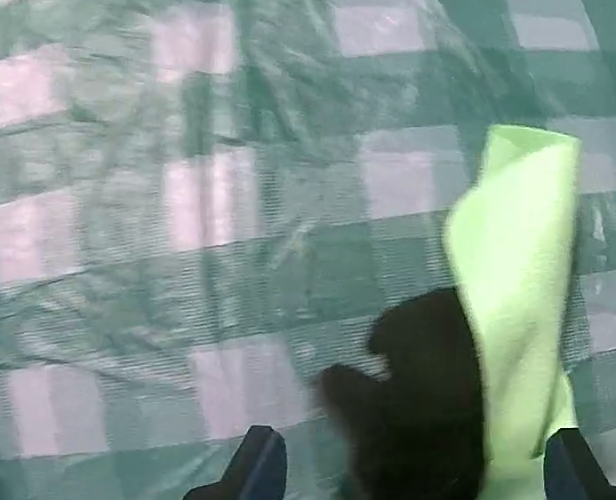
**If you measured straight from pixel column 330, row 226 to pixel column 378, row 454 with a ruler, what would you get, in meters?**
0.075

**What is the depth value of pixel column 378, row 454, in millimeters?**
164

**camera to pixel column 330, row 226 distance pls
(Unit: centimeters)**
17.5

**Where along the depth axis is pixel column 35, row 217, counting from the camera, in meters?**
0.176

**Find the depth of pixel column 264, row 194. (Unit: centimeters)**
17.7

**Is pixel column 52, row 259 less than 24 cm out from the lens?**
yes

